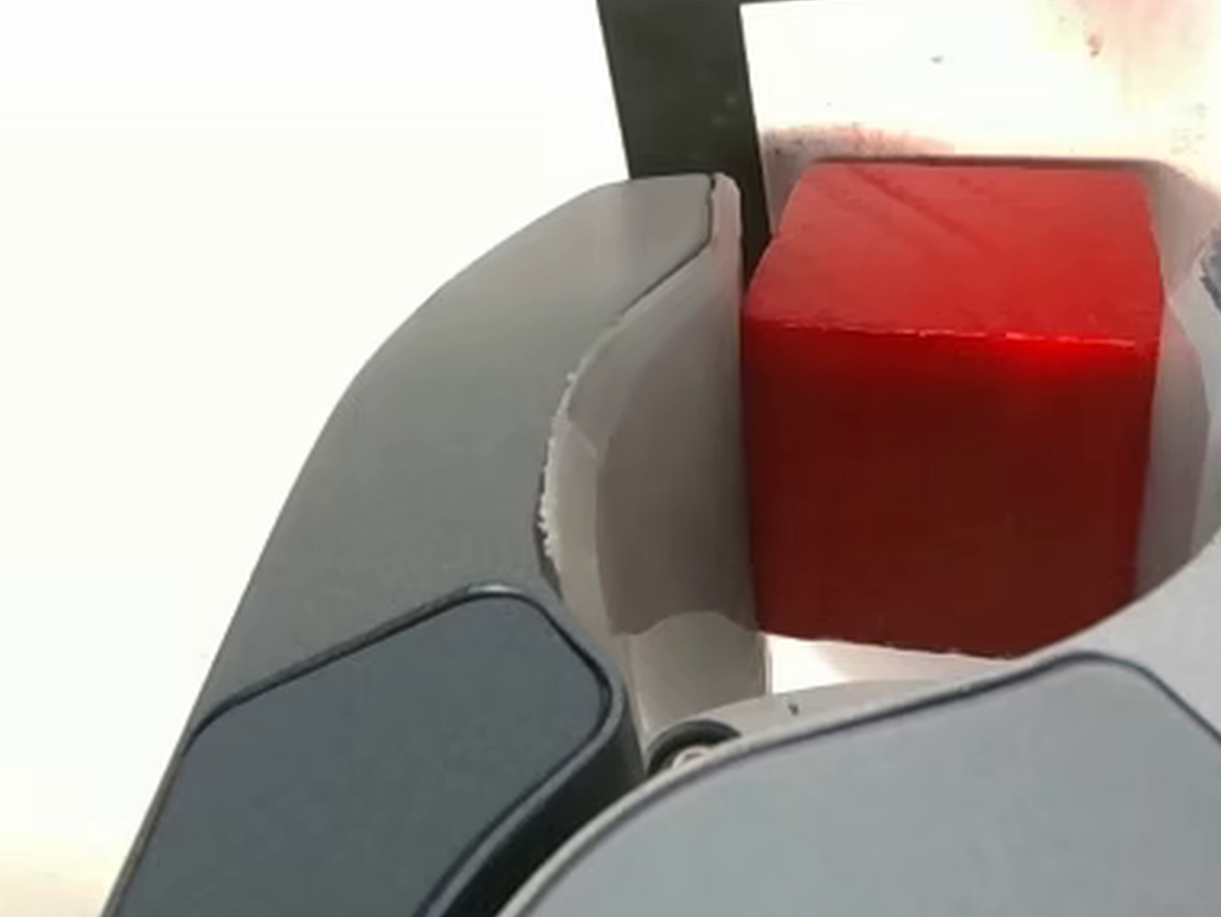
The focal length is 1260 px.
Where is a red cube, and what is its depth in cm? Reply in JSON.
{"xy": [953, 322], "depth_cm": 11.4}
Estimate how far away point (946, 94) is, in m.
0.152
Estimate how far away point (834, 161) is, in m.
0.158
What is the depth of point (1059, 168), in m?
0.146
